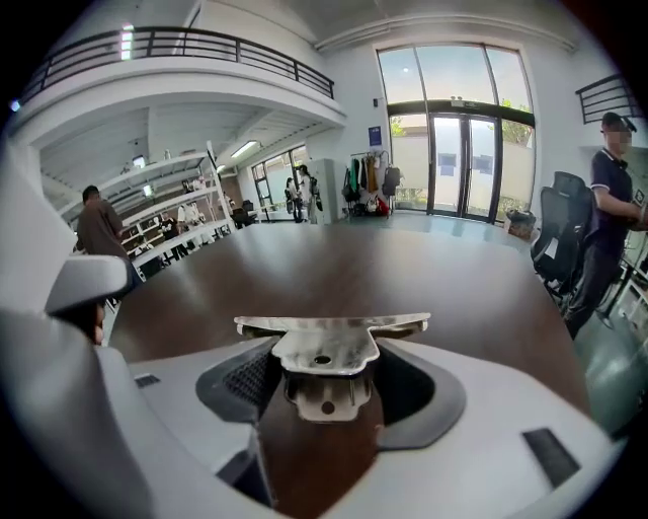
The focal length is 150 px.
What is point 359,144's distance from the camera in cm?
302.1

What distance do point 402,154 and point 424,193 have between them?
3.452ft

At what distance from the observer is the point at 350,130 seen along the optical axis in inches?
115.55

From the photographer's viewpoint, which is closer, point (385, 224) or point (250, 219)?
point (385, 224)

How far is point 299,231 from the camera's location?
0.559 m

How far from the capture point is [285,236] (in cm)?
53.5

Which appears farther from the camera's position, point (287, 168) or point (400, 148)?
point (287, 168)

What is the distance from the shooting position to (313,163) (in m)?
3.458

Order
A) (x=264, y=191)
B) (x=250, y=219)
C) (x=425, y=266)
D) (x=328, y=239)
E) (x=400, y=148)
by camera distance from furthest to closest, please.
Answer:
(x=264, y=191) > (x=250, y=219) > (x=400, y=148) > (x=328, y=239) > (x=425, y=266)

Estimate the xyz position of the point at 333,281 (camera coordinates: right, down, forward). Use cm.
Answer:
(1.0, 3.4, 27.3)

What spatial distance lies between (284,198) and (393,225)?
4171mm

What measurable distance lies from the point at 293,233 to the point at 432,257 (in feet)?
1.483

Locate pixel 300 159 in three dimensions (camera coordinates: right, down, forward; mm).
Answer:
(-878, -3220, 4198)

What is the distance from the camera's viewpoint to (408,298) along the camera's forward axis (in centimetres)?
21.2

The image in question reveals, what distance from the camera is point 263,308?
0.233 meters

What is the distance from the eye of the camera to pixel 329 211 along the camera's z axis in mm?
3938

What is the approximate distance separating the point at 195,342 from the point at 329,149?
14.733ft

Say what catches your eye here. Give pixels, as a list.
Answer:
- clip (326,348)
- black chair (559,238)
